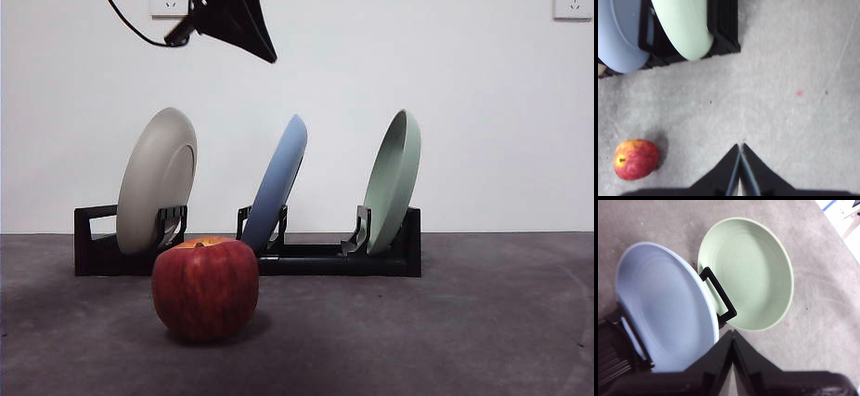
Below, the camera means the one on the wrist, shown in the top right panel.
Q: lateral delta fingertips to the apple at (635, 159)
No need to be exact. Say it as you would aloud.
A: left eighteen centimetres
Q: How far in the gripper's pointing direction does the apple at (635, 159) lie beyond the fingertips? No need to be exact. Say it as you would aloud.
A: nineteen centimetres
